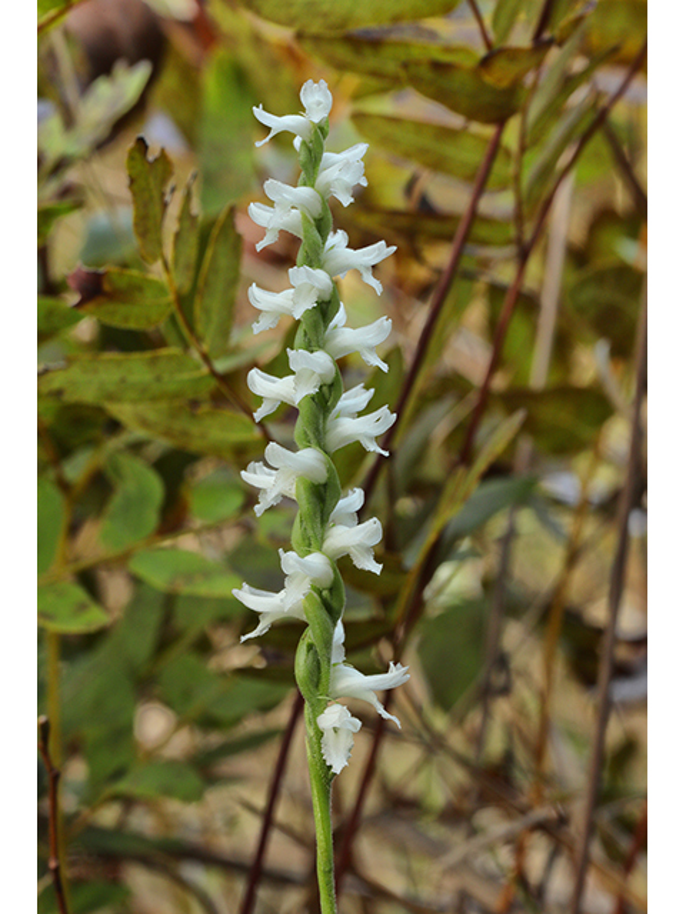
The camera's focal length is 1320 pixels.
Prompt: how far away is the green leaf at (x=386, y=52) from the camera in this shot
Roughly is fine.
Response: 264 millimetres

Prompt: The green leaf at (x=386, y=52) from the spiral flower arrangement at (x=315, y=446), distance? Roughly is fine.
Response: 109 millimetres

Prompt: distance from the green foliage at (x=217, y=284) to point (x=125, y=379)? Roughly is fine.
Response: 26 millimetres

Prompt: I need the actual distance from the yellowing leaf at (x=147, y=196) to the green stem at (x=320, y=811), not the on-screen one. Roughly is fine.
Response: 122 millimetres

